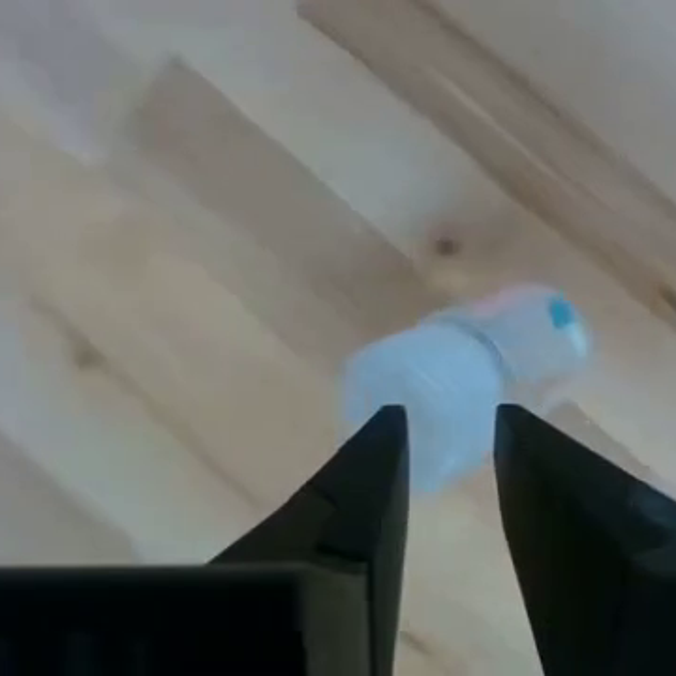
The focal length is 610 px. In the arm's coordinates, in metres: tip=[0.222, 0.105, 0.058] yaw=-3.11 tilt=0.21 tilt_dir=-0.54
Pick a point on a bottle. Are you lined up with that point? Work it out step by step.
Bottle: pixel (494, 350)
Spot straight below the gripper: (480, 364)
Error right in the picture ≈ 0.004 m
Error up in the picture ≈ 0.002 m
Picture right, in the arm's axes = (cos(yaw), sin(yaw)) = (cos(-3.11), sin(-3.11)) = (-1.000, -0.032)
Picture up, in the arm's axes = (-sin(yaw), cos(yaw)) = (0.032, -1.000)
Move = error right · picture right + error up · picture up = 0.004 · (-1.000, -0.032) + 0.002 · (0.032, -1.000) = (-0.004, -0.002) m
New position = tip + move = (0.222, 0.105) + (-0.004, -0.002) = (0.218, 0.103) m
Length of the move = √((-0.004)² + (-0.002)²) = 0.004 m
Lined up (within 0.02 m)? 0.004 < 0.02, so yes
